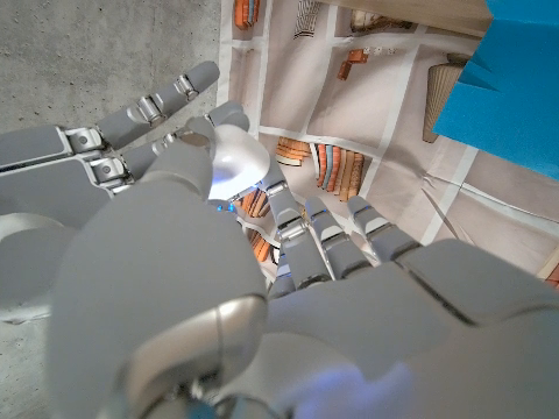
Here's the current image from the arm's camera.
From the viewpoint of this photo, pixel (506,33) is 32.7 cm away.
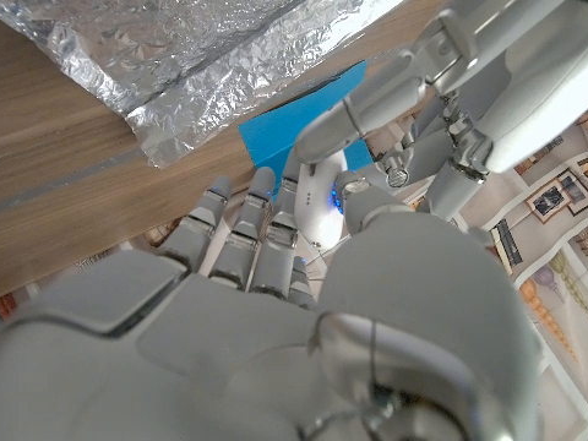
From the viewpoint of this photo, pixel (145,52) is 23.4 cm away.
